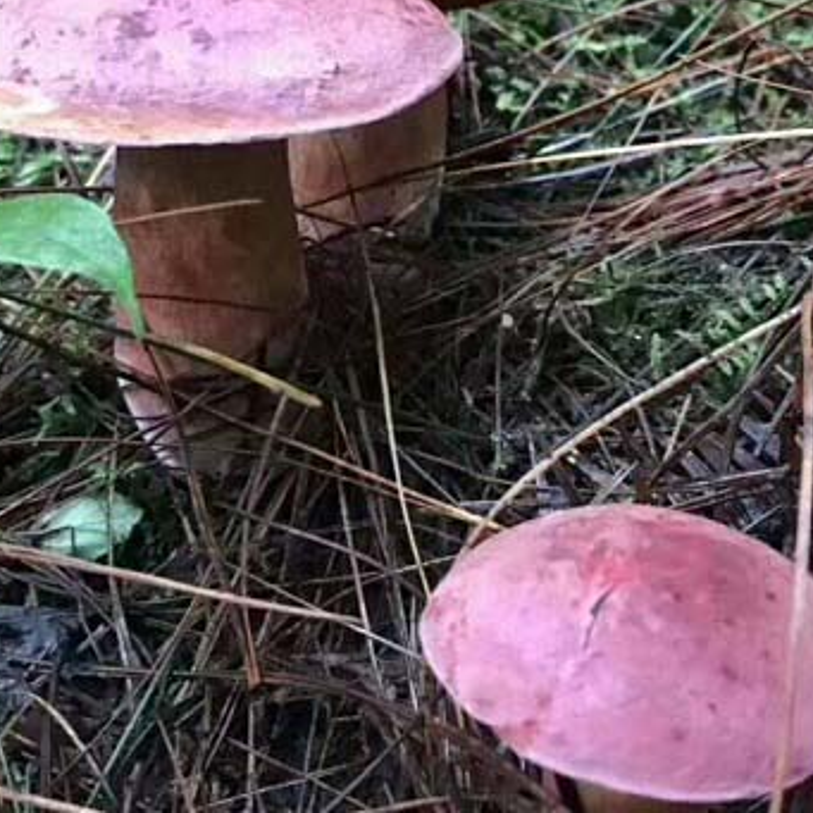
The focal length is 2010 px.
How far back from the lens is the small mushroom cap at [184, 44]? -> ~377 mm.
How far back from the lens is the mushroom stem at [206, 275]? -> ~435 mm.
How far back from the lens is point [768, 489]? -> ~397 mm.
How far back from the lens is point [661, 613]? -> ~326 mm.
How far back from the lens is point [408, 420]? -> ~439 mm.
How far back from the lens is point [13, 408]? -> ~448 mm.
